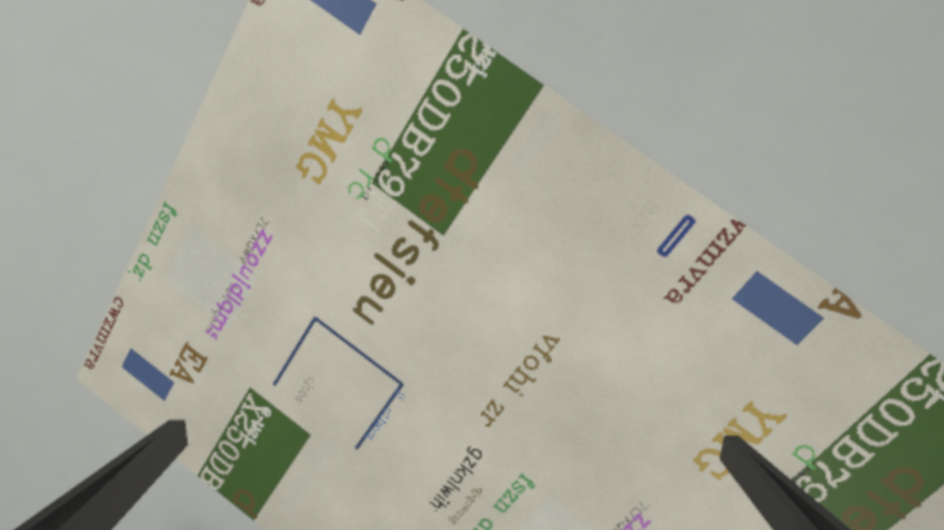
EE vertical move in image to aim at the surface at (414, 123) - Up.
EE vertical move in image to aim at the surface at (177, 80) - Up.
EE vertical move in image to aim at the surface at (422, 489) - Down.
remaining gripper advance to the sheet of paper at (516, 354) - 7 cm.
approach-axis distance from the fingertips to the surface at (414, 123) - 9 cm.
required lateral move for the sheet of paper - Right.
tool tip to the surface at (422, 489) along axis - 8 cm.
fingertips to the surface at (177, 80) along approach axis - 11 cm.
